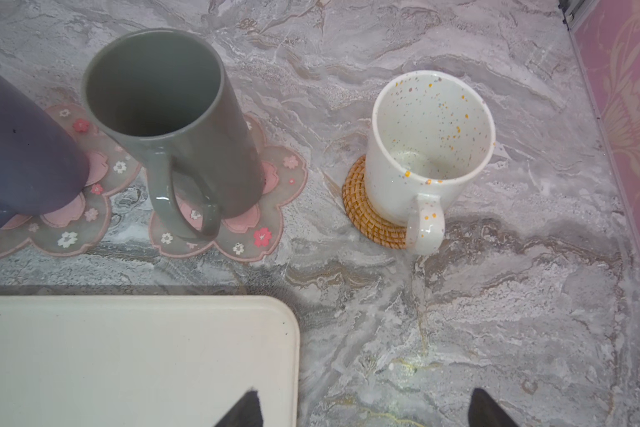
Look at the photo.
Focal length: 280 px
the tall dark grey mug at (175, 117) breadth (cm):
7
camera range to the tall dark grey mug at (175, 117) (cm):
23
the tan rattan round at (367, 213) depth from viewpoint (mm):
280
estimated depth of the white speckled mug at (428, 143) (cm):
28
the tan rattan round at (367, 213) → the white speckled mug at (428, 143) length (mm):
87
